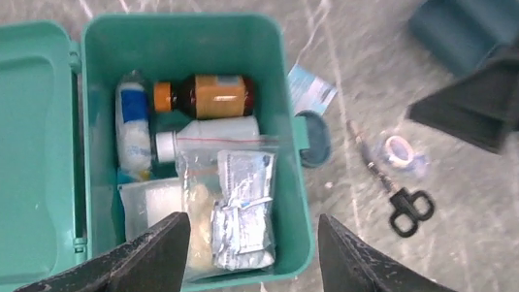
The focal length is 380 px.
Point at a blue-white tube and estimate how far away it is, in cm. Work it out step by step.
Location: (133, 131)
Endpoints: (115, 127), (147, 125)
Size in the image = sqrt((147 - 115)**2 + (127 - 125)**2) = 32 px
True size ~ 2.8 cm
Depth = focal length * true size / size in the image = 380 * 2.8 / 32 = 33.2 cm
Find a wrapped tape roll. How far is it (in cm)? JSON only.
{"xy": [400, 150], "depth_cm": 43.3}
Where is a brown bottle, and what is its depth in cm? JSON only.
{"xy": [206, 96], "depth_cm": 37.4}
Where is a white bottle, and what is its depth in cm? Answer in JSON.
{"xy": [211, 129], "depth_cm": 36.8}
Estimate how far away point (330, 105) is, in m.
0.45
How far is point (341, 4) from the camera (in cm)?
48.5
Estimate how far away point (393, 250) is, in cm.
42.4
